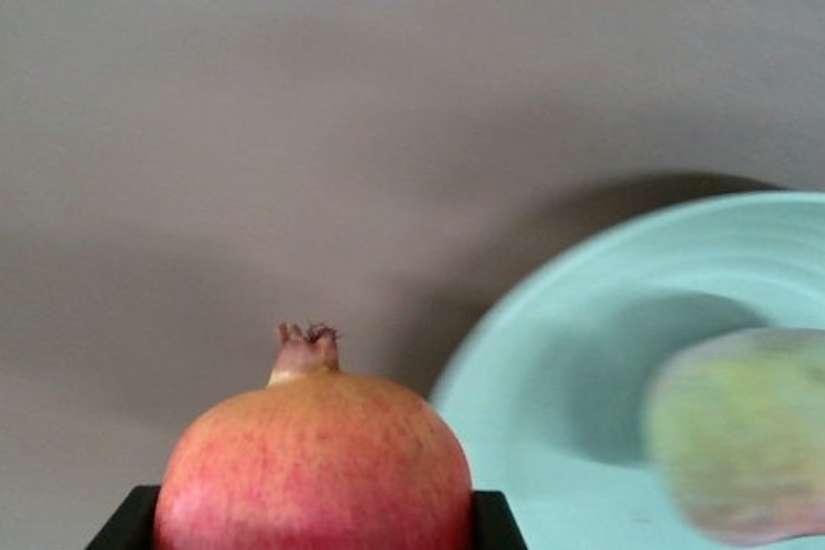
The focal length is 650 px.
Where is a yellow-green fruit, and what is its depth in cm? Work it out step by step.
Pixel: (767, 422)
Endpoints: (769, 329), (769, 542)
Span in the image = 542 - 329 = 213 px
True span: about 6.8 cm
Depth = focal length * true span / span in the image = 650 * 6.8 / 213 = 20.8 cm
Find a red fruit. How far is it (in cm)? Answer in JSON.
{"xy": [315, 542], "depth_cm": 12.0}
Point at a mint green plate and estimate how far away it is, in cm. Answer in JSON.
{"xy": [540, 389], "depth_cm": 25.0}
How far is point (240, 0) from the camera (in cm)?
21.0
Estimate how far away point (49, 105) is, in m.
0.224
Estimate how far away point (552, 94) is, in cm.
21.6
